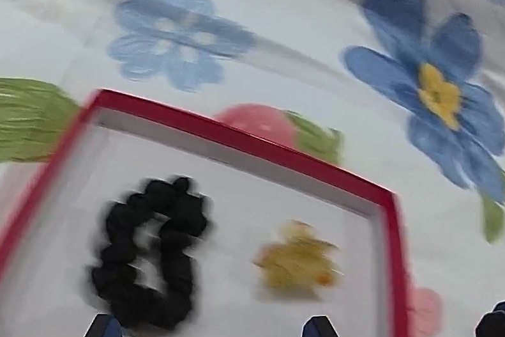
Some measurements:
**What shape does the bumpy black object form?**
An elongated loop

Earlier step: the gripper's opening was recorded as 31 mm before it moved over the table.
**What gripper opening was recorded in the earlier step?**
31 mm

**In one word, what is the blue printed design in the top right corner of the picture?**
Flower

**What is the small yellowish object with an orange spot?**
It looks like a small, fuzzy yellow toy or ornament, though it is too blurry to be sure.

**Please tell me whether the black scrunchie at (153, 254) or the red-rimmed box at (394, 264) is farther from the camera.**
The red-rimmed box.

